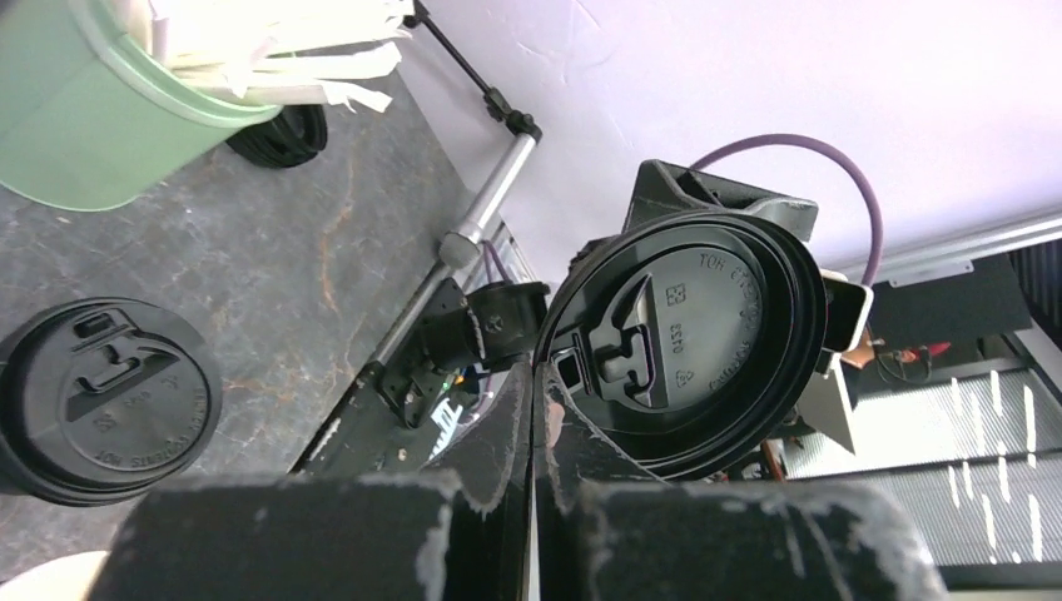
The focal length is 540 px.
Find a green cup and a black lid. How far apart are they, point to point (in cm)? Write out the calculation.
Green cup: at (104, 122), depth ≈ 26.9 cm
Black lid: at (112, 376), depth ≈ 23.1 cm
Difference in the image plane ≈ 12.7 cm
Depth difference = 26.9 - 23.1 = 3.8 cm
Distance = √(difference in the image plane² + depth difference²) = √(12.7² + 3.8²) = 13.3 cm
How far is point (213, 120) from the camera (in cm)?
27.8
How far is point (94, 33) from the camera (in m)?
0.236
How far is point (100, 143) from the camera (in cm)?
28.2
